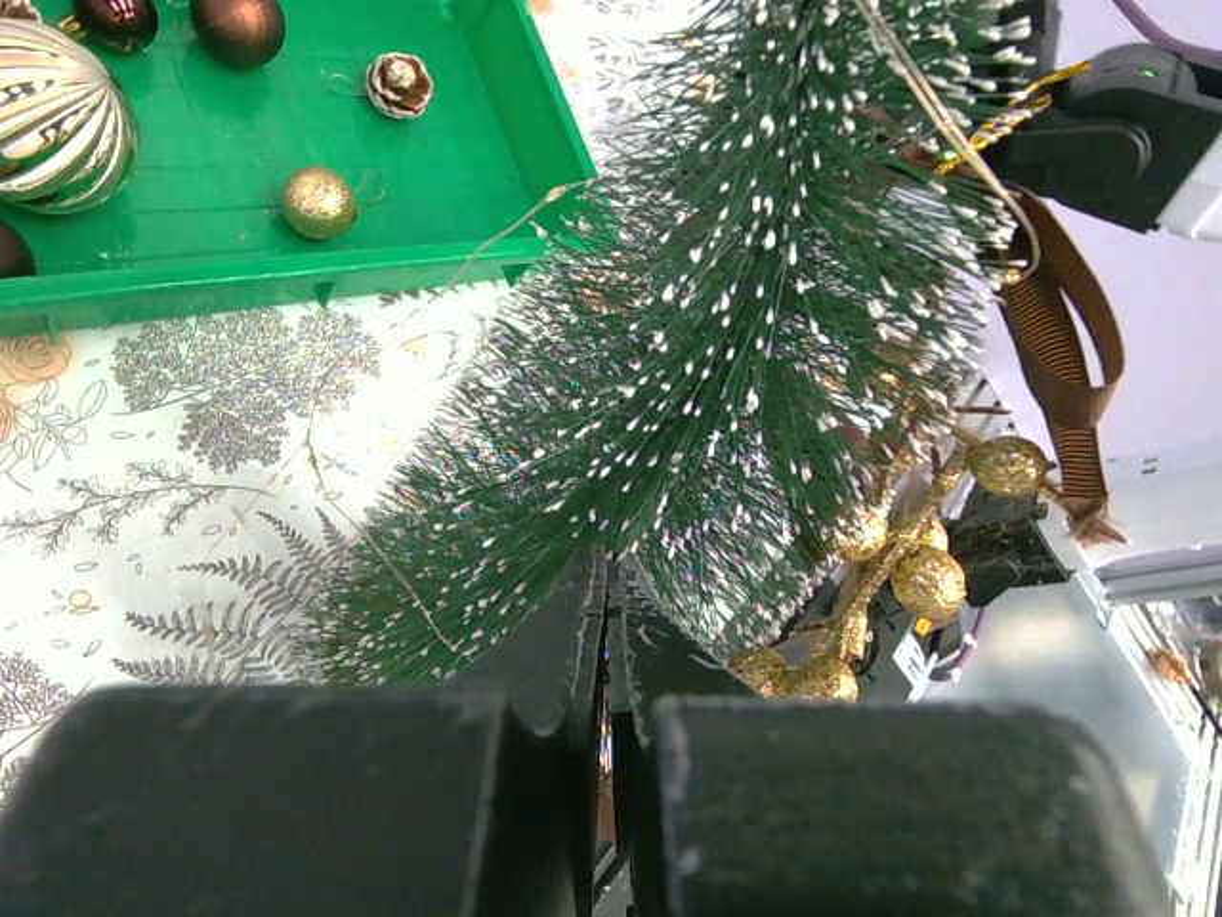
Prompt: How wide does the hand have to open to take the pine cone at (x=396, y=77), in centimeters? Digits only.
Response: 3.9

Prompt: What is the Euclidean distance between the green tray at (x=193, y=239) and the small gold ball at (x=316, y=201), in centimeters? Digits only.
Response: 6.5

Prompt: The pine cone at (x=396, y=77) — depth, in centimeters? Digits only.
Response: 44.1

